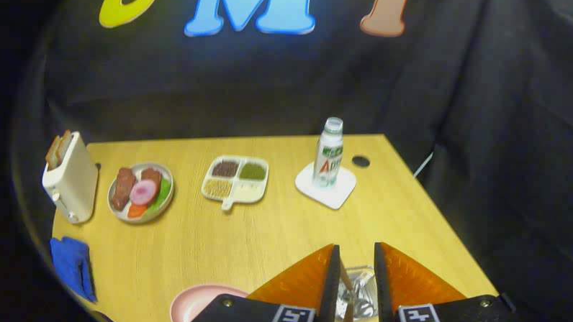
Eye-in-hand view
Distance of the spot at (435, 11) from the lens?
I'd estimate 45.2 cm.
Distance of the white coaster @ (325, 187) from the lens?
I'd estimate 57.6 cm.
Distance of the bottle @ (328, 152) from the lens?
I'd estimate 49.3 cm.
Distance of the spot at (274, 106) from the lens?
I'd estimate 70.0 cm.
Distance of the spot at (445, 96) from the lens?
I'd estimate 63.4 cm.
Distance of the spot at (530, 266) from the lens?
I'd estimate 34.7 cm.
